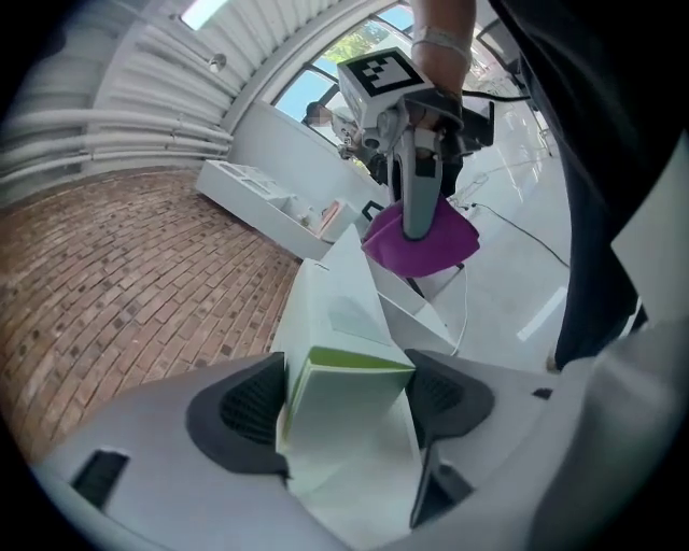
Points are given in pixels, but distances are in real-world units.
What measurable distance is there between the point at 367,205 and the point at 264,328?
1059mm

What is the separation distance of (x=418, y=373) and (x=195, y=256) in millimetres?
1086

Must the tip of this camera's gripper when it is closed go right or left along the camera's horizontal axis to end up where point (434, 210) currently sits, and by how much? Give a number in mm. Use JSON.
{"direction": "right", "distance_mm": 79}

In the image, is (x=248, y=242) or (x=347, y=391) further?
(x=248, y=242)

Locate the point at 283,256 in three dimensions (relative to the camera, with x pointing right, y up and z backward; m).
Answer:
(-0.512, 0.144, -1.340)

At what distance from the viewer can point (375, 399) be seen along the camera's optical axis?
65mm

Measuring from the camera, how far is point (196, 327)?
511 mm

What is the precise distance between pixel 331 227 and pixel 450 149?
1123 millimetres

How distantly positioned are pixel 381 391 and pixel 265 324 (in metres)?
0.848

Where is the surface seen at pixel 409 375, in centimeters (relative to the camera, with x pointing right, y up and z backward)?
(3.2, -5.0, -6.8)

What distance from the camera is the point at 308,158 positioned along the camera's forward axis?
1.935m

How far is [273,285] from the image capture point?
40.05 inches

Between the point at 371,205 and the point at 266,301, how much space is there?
980 millimetres

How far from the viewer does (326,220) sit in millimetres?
1492

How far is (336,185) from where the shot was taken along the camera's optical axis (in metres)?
2.109

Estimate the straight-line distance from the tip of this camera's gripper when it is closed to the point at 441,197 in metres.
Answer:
0.167

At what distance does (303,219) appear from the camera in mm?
1768

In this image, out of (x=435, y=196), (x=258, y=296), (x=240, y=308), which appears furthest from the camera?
(x=258, y=296)

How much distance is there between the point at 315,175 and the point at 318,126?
795 millimetres

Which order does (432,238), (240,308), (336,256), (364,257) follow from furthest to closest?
(240,308), (336,256), (364,257), (432,238)

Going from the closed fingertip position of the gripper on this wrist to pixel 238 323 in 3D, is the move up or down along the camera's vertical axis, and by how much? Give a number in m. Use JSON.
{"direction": "down", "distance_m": 0.183}

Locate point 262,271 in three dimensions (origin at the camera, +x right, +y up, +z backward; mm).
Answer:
(-549, 11, -1029)

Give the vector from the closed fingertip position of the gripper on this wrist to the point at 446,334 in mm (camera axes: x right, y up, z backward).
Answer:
(544, -274, -646)

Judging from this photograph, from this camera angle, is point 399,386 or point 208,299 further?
point 208,299

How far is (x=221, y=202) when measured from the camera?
1084mm

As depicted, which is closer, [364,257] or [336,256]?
[364,257]

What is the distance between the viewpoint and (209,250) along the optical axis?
0.818 m
